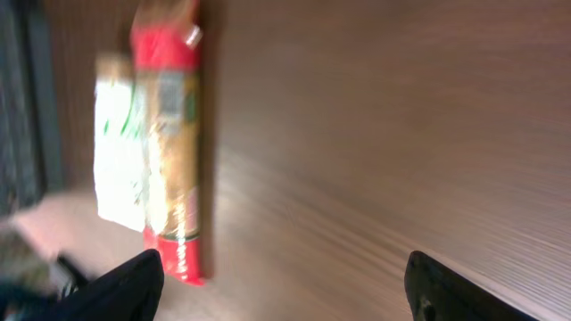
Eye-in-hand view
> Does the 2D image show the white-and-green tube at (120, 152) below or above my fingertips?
Above
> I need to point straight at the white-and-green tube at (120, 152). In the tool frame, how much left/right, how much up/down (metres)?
Left 0.197 m, down 0.066 m
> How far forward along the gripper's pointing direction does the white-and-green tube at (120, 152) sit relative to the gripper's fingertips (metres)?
0.246 m
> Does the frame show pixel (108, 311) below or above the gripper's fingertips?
Below
